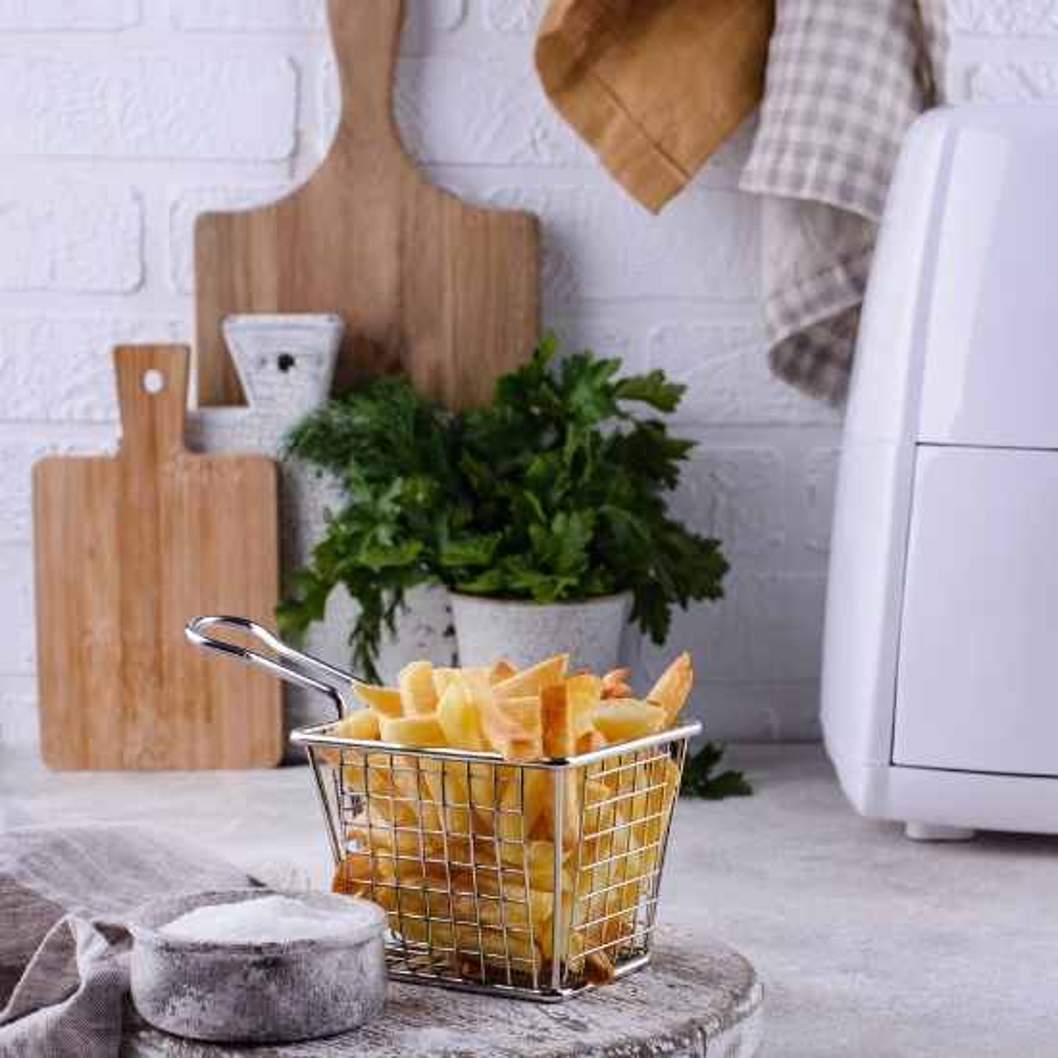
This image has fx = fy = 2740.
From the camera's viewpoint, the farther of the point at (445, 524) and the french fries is the point at (445, 524).
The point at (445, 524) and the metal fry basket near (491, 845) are 45 cm apart.
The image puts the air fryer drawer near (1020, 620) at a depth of 122 cm.
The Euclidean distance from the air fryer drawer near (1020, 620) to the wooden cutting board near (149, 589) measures 46 cm.
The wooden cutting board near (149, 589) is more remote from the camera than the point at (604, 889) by 49 cm.
